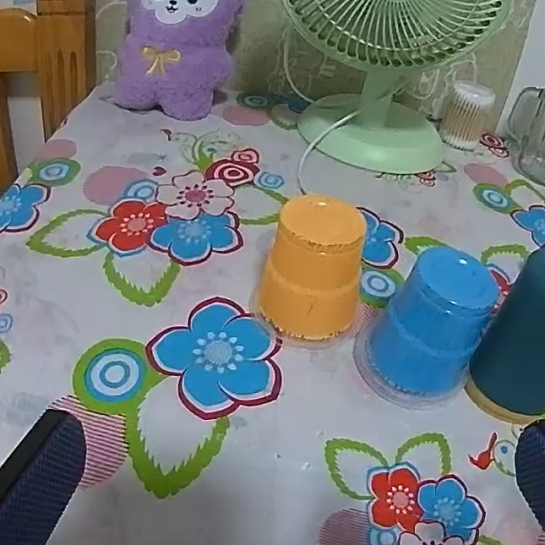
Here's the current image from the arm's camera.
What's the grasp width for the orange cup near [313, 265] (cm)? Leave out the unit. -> 6.0
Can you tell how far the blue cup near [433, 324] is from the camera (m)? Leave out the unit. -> 0.287
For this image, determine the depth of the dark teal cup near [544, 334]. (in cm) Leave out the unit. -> 27.0
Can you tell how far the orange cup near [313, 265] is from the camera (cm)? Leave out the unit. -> 30.8
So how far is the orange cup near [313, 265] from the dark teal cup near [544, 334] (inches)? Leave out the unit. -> 5.6
